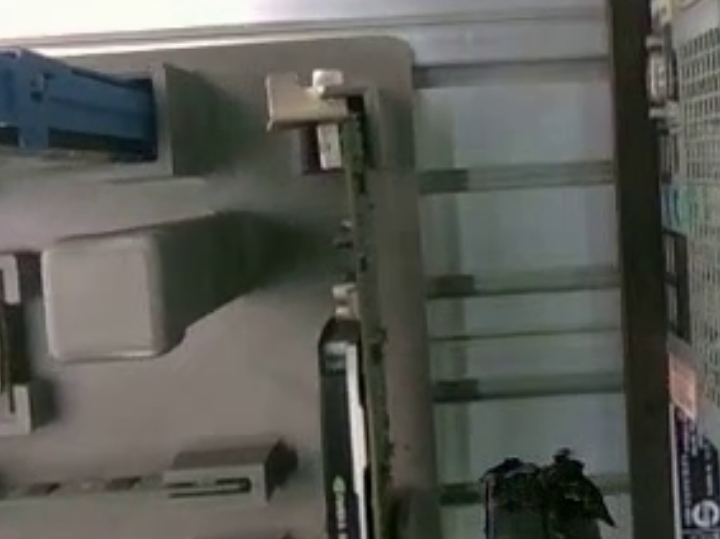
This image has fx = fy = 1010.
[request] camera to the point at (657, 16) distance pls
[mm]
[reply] About 333 millimetres
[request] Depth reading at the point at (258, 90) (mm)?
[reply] About 372 millimetres
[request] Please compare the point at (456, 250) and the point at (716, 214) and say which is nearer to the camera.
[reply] The point at (716, 214)
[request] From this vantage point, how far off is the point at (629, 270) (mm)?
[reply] About 354 millimetres
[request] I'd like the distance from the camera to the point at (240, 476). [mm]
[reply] About 363 millimetres
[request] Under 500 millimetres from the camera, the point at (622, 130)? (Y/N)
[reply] Y
